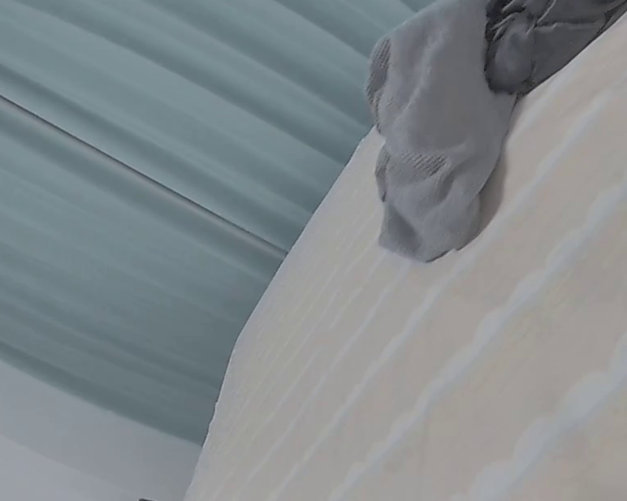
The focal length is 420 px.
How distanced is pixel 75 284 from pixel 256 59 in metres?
1.34

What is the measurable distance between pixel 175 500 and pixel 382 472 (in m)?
2.54

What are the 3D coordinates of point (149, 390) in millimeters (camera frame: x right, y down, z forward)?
(-953, 741, 2311)

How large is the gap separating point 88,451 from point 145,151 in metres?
1.74

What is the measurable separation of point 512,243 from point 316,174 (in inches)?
54.47

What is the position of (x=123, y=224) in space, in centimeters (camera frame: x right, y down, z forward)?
(-80.6, -12.8, 180.9)

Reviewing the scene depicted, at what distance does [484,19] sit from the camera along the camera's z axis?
0.33 metres

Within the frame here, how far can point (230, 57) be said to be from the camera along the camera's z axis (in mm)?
1436

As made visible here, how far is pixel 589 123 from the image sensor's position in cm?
21.7

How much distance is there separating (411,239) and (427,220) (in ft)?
0.17

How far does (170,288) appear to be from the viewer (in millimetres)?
1937

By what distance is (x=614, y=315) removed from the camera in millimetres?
132

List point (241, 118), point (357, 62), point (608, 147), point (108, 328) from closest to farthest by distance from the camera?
point (608, 147)
point (357, 62)
point (241, 118)
point (108, 328)

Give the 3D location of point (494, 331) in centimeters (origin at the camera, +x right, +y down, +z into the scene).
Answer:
(9.2, 4.0, 20.1)

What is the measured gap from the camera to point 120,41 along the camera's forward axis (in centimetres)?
144.8

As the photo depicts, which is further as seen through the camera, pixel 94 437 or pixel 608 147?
pixel 94 437

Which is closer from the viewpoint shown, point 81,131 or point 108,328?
point 81,131

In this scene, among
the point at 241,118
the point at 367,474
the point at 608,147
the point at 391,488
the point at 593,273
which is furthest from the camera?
the point at 241,118

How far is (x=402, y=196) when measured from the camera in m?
0.30

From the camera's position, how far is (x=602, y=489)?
3.88 inches

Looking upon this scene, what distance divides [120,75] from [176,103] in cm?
23.9

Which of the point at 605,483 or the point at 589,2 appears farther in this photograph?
the point at 589,2

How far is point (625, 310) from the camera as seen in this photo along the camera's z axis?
12.8cm
